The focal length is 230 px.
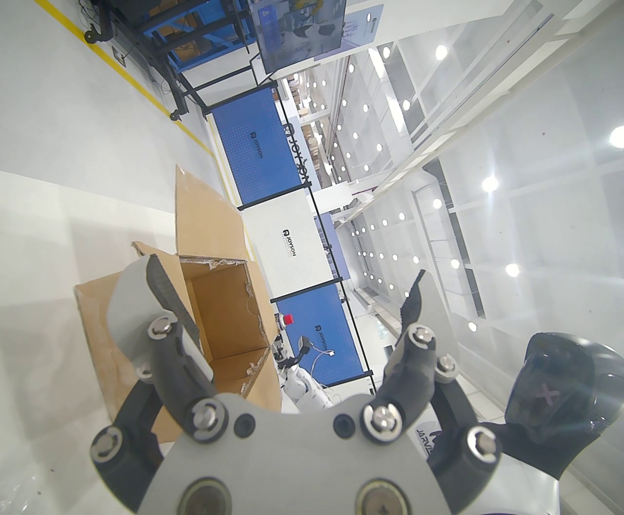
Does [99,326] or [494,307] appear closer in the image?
[99,326]

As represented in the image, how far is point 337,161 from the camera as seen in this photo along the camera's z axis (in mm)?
6898

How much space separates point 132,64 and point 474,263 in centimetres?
607.0

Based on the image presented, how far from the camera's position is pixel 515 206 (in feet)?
12.161

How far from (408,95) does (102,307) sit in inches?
244.01

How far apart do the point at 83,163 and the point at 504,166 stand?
5331mm

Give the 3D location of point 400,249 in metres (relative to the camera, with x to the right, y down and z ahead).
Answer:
(2.985, -0.354, 6.791)

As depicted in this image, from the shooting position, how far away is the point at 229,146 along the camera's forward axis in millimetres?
3267

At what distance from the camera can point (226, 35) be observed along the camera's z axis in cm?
226.7

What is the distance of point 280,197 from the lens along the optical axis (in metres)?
3.221

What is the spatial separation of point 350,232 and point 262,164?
14.803 ft

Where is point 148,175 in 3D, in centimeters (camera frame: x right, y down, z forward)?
(-105.9, -60.9, 160.8)

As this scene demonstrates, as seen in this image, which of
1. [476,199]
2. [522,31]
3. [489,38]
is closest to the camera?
[522,31]

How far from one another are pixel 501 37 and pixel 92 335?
16.357 ft

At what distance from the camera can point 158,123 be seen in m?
1.950

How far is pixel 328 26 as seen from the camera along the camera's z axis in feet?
6.476

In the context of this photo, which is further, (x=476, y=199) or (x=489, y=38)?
(x=476, y=199)

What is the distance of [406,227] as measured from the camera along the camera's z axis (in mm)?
6507

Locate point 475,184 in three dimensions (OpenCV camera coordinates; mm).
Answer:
(3356, -1467, 4276)

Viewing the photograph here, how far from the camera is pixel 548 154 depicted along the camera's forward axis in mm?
3063

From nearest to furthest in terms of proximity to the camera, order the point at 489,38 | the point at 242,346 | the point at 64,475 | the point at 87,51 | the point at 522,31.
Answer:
the point at 64,475
the point at 242,346
the point at 87,51
the point at 522,31
the point at 489,38

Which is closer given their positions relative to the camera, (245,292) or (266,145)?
(245,292)

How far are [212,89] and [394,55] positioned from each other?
3895 mm
